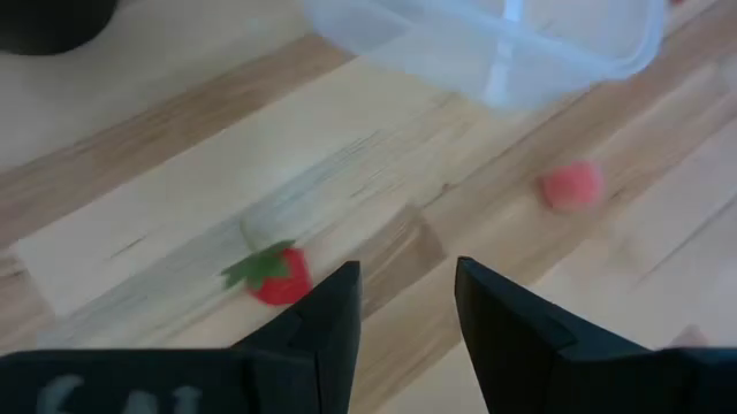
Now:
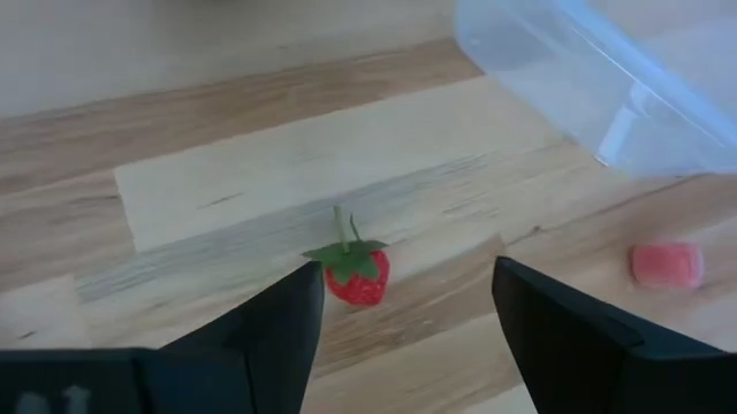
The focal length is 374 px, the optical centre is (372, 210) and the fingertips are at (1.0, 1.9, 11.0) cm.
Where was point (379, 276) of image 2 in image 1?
[294, 273]
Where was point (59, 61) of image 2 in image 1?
out of view
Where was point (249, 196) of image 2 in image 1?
[156, 234]
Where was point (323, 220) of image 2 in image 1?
[234, 237]
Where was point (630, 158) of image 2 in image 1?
[514, 97]
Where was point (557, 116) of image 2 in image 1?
[436, 77]
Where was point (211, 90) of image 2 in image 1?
[93, 141]
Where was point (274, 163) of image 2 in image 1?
[173, 197]
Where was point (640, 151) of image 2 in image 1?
[521, 89]
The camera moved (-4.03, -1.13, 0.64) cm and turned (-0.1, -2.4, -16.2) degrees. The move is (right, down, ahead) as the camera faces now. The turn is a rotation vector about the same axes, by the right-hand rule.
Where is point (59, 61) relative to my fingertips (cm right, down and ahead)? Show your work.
Same point in image 1: out of view, so can't triangulate
Depth by eye ≈ 18.3 cm
Right of the camera ≈ -15.5 cm
Down from the camera ≈ -7.4 cm
From the fingertips = (right, down, depth) − fingertips = (-15.5, -7.4, 18.3) − (1.0, 1.9, 11.0) = (-16.5, -9.3, 7.3) cm
Between the fingers? no
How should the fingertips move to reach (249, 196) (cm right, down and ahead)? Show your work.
Same point in image 1: (156, 234)
Lens distortion: small
With the camera's turn undone = (156, 234) rotated by (0.1, 2.4, 16.2) degrees = (178, 175)
Disparity in x = 178 − 249 = -71 px
Pixels from centre = 178 − 372 = -194 px
Depth = (focal length × move right − pixels from centre × move ahead) / disparity = (374 × (-4.03) − (-194) × 0.64) / (-71) = (-1507.22 − (-124.16)) / (-71) = -1383.06 / (-71) = 19.5 cm
Right of the camera = (x − centre x) × depth / focal length = (249 − 372) × 19.5 / 374 = -6.4 cm
Down from the camera = (y − centre y) × depth / focal length = (196 − 210) × 19.5 / 374 = -0.7 cm
From the fingertips = (right, down, depth) − fingertips = (-6.4, -0.7, 19.5) − (1.0, 1.9, 11.0) = (-7.4, -2.6, 8.5) cm
Between the fingers? no
